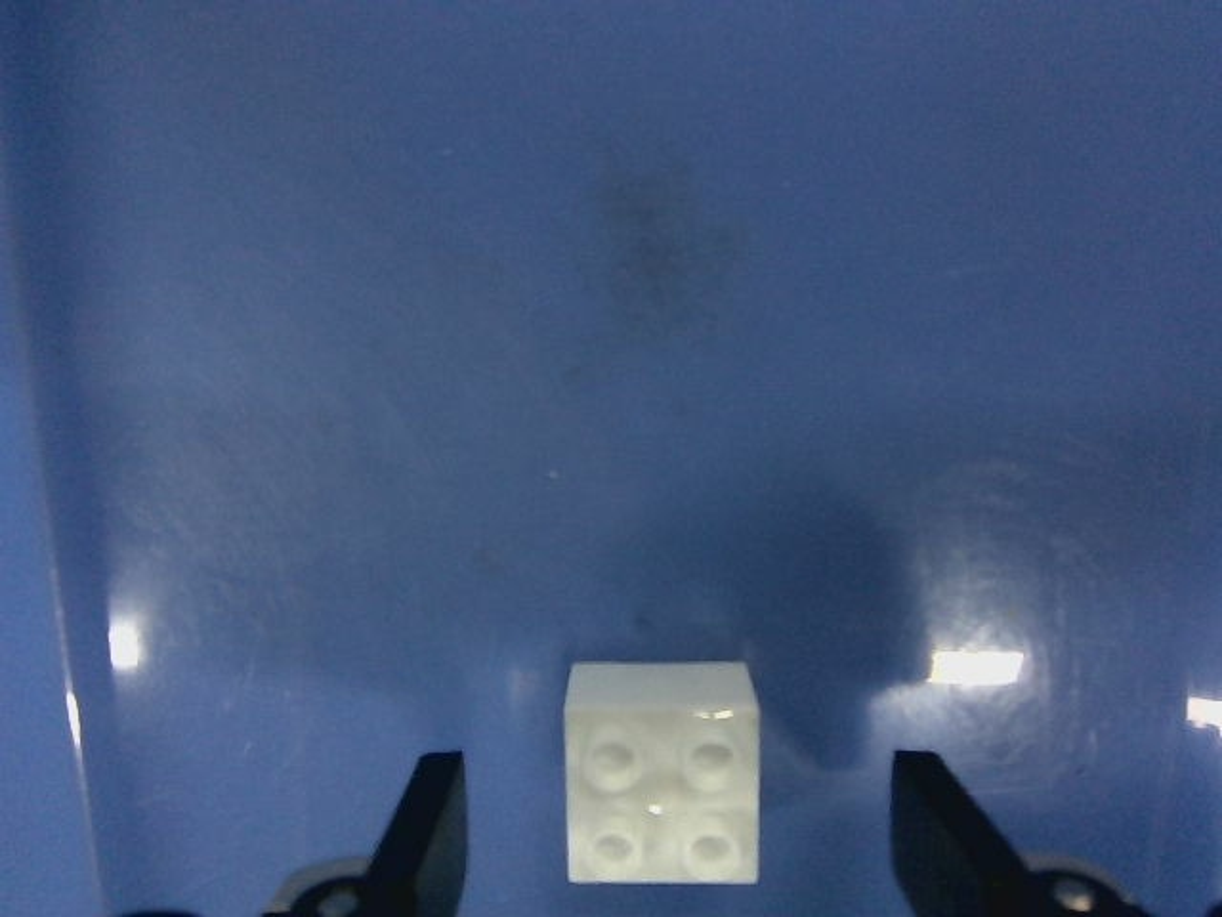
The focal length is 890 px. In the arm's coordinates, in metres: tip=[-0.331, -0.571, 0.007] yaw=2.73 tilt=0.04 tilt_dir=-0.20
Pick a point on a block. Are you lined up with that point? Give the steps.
Block: at (663, 774)
Going straight down, the gripper lands at: (684, 779)
Gap right in the picture ≈ -0.004 m
Gap up in the picture ≈ 0.005 m
Picture right, in the arm's axes = (cos(yaw), sin(yaw)) = (cos(2.73), sin(2.73)) = (-0.916, 0.400)
Picture up, in the arm's axes = (-sin(yaw), cos(yaw)) = (-0.400, -0.916)
Move = gap right · picture right + gap up · picture up = -0.004 · (-0.916, 0.400) + 0.005 · (-0.400, -0.916) = (0.002, -0.006) m
Target = tip + move = (-0.331, -0.571) + (0.002, -0.006) = (-0.329, -0.577) m
Length of the move = √(0.002² + (-0.006)²) = 0.006 m
Lined up (within 0.02 m)? 0.006 < 0.02, so yes
